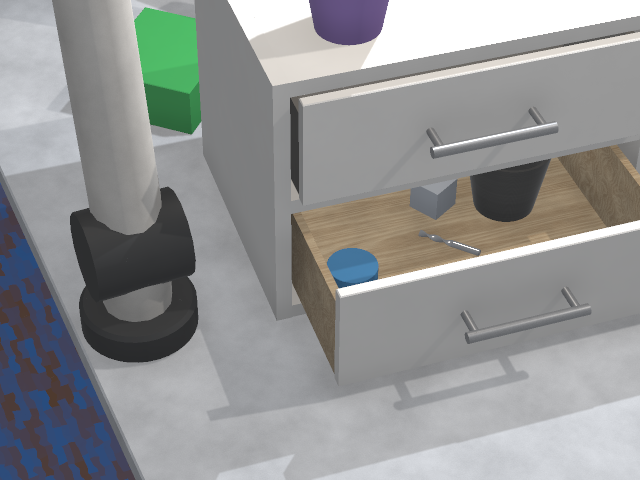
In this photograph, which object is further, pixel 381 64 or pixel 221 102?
pixel 221 102

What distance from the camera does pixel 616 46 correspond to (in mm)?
1430

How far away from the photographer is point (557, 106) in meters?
1.455

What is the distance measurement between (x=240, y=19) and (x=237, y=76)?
0.229 feet

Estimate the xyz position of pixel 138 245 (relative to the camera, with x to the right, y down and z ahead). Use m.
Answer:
(-0.165, 0.005, 1.422)

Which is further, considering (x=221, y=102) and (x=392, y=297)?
(x=221, y=102)

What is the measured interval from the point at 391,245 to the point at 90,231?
331mm

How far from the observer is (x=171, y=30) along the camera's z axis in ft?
5.926

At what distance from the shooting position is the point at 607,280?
1474mm

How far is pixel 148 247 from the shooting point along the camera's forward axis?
1.425m

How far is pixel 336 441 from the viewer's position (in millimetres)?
1421

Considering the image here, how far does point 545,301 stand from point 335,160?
24.2 cm

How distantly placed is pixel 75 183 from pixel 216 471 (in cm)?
43.4

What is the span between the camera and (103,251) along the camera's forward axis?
55.58 inches

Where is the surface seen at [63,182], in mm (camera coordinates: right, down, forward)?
(-277, -62, 1692)

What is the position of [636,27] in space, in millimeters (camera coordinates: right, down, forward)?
(291, -195, 1440)

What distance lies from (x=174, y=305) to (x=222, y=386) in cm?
9.4

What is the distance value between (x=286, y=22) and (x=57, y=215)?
37.9 cm

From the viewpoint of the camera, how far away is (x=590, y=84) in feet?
4.759

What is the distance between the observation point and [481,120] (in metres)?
1.436

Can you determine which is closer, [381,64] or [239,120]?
[381,64]
